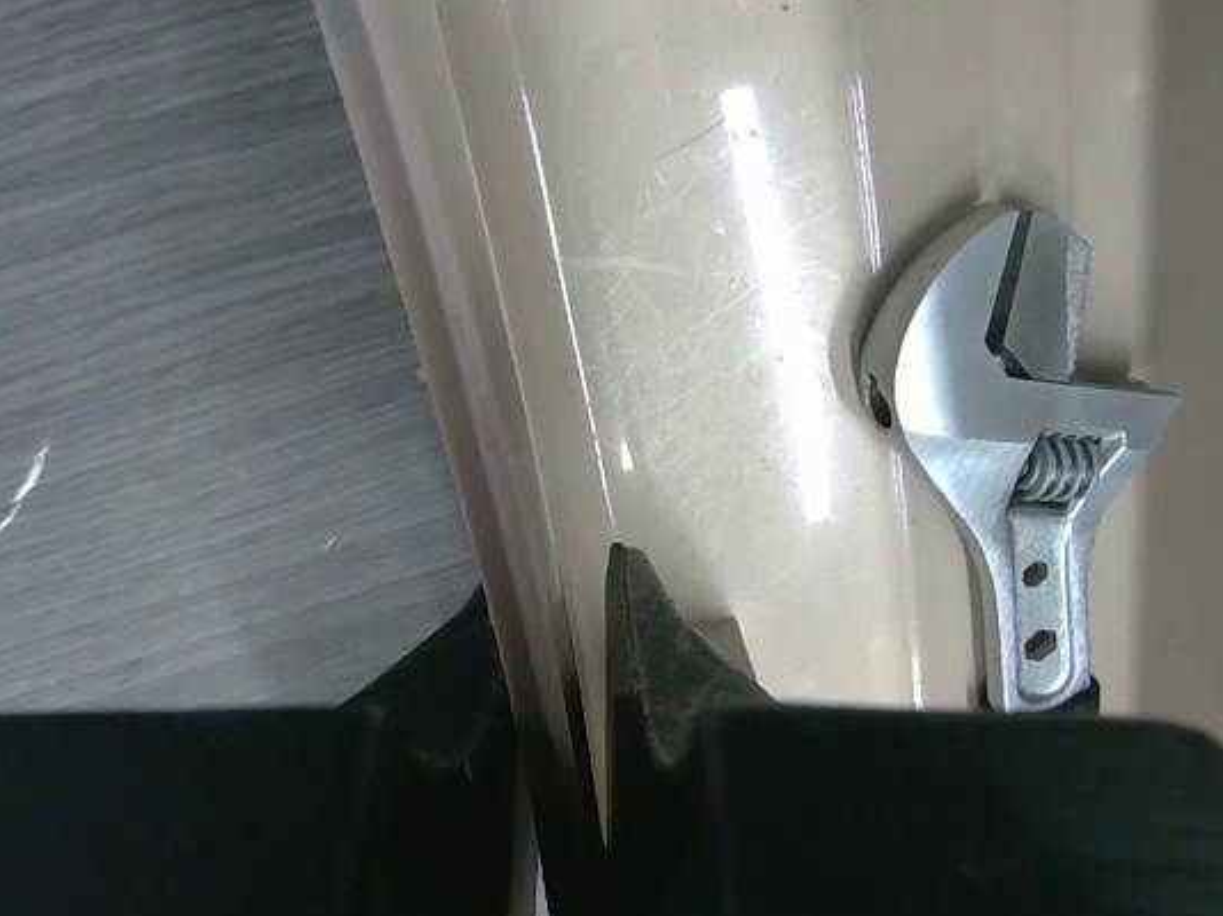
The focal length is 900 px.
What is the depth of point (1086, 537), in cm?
20.2
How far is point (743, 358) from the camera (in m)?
0.18
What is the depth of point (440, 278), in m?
0.07
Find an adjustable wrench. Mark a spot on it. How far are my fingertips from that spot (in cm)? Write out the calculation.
Where the fingertips would meet: pixel (569, 561), depth ≈ 14.9 cm
Adjustable wrench: pixel (1027, 449), depth ≈ 19.0 cm
Ahead = object depth - fingertip depth = 19.0 - 14.9 = 4.1 cm
Right of the fingertips ≈ 9.7 cm
Down from the fingertips ≈ -1.9 cm
Distance = √(ahead² + right² + down²) = √(4.1² + 9.7² + (-1.9)²) = 10.7 cm
